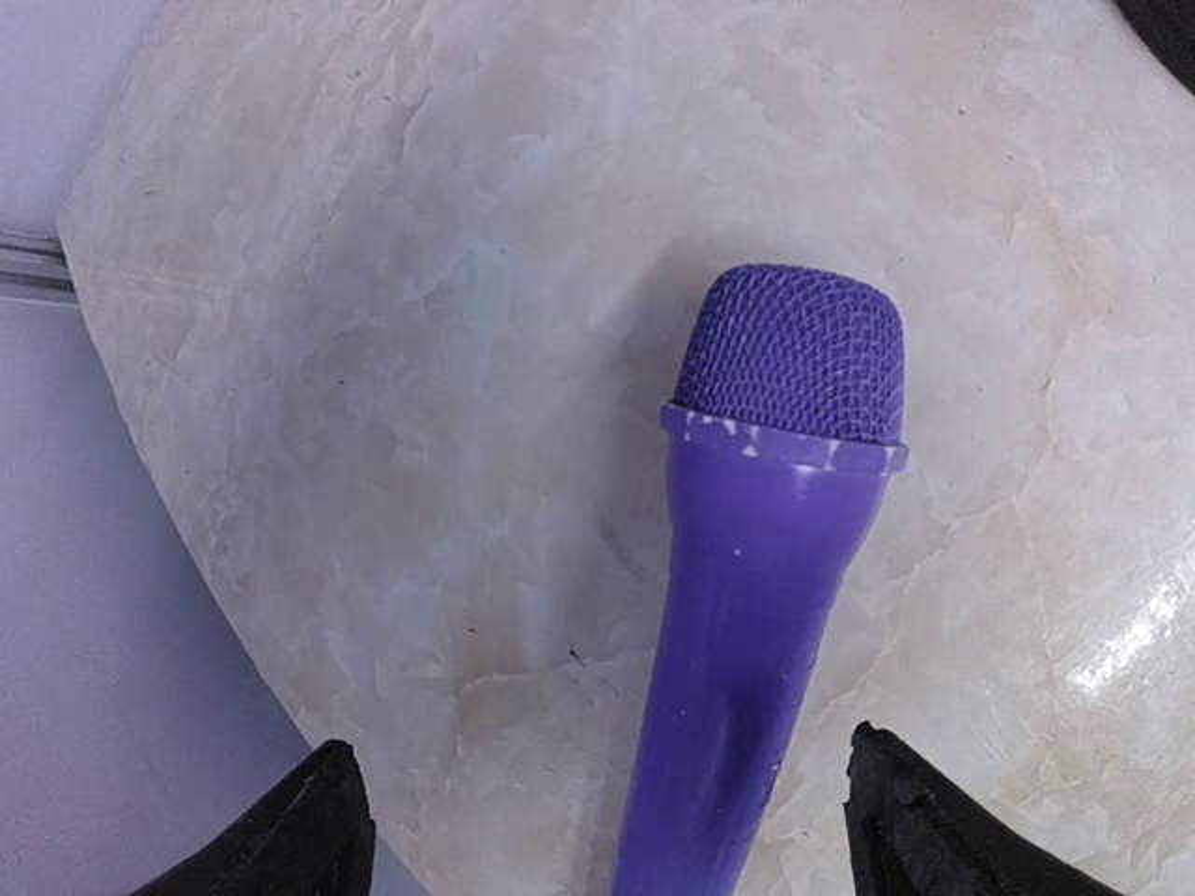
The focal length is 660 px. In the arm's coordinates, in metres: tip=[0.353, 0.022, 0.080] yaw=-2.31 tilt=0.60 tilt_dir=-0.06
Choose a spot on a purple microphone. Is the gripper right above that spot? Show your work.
Purple microphone: at (781, 419)
Spot straight below the gripper: (672, 703)
Offset right in the image ≈ 0.023 m
Offset up in the image ≈ 0.055 m
Image right, in the arm's axes = (cos(yaw), sin(yaw)) = (cos(-2.31), sin(-2.31)) = (-0.674, -0.739)
Image up, in the arm's axes = (-sin(yaw), cos(yaw)) = (0.739, -0.674)
Move = offset right · image right + offset up · image up = 0.023 · (-0.674, -0.739) + 0.055 · (0.739, -0.674) = (0.025, -0.054) m
Target = tip + move = (0.353, 0.022) + (0.025, -0.054) = (0.378, -0.032) m
Distance to move = √(0.025² + (-0.054)²) = 0.060 m
Lined up (within 0.02 m)? 0.060 ≥ 0.02, so no
